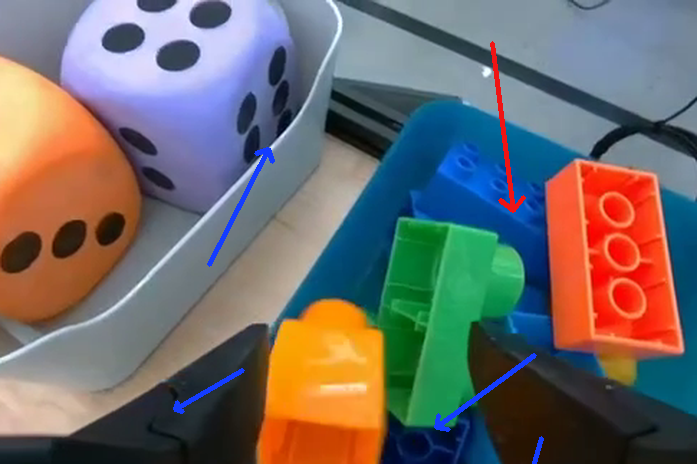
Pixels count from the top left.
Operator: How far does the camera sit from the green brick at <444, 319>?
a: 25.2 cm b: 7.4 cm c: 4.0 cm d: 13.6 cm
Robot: d
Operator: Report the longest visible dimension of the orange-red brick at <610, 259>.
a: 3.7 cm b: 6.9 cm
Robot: b
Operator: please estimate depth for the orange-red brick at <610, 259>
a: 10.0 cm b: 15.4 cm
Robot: b
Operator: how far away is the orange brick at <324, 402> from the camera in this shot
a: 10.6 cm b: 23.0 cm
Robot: a
